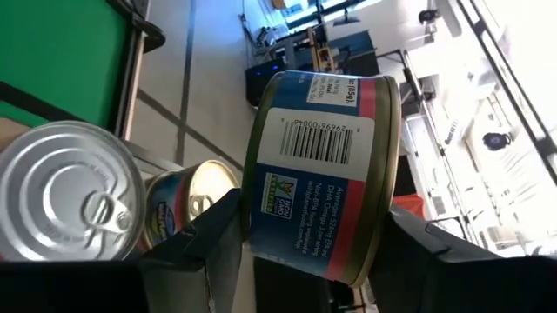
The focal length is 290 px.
Input: Does the blue-and-red labelled tin at column 322, row 157 measure less than 3.9 inches from side to side? Reply YES or NO.
Output: YES.
Input: What's the biggest dimension of the blue-and-red labelled tin at column 322, row 157? Roughly is fine. Answer in a sentence.
Output: It measures roughly 3 inches.
